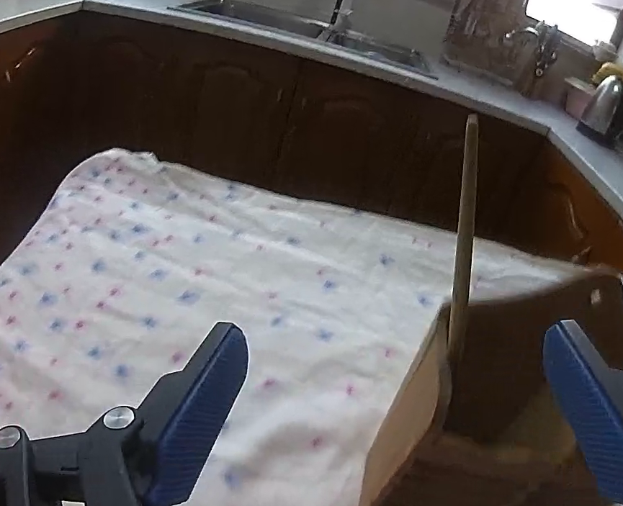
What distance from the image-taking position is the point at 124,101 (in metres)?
1.183

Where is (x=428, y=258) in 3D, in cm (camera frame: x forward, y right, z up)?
(47.1, 12.7, -0.6)

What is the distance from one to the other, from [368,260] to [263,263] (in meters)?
0.110

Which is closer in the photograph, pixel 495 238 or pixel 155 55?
pixel 155 55

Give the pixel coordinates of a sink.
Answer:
(310,29)

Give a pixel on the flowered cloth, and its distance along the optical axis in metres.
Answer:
(137, 291), 0.350 metres

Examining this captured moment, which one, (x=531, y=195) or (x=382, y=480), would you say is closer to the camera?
(x=382, y=480)

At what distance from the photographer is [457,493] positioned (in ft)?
0.631

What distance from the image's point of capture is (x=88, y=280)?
34.4 cm

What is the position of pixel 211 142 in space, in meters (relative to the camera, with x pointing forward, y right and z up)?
(1.240, -0.298, 0.310)

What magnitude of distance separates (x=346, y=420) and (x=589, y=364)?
0.239 m

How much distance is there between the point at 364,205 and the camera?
1.308 m

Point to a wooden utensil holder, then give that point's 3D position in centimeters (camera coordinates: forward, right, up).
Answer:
(462, 479), at (18.3, 6.6, -11.0)

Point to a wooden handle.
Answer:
(465, 234)

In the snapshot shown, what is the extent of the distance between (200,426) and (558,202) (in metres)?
1.114

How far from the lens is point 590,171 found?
33.95 inches

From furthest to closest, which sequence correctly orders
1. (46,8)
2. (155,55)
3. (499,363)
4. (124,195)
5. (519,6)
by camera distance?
(519,6), (155,55), (46,8), (124,195), (499,363)

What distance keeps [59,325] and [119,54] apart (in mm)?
1074

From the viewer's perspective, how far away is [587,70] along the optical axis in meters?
1.440

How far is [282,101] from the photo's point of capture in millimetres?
1150

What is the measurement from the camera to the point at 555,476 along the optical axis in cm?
17.1
